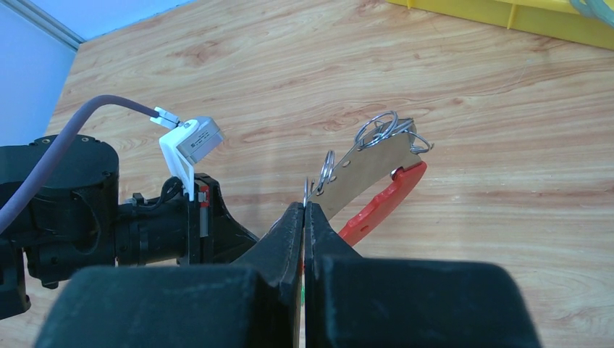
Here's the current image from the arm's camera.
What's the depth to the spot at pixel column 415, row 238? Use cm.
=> approximately 31.9 centimeters
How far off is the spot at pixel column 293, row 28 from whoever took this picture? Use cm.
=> approximately 49.9 centimeters
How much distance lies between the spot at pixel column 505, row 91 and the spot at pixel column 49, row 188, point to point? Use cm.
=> approximately 41.3 centimeters
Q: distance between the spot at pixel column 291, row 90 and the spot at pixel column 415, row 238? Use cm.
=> approximately 26.6 centimeters
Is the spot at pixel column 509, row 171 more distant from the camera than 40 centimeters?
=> nope
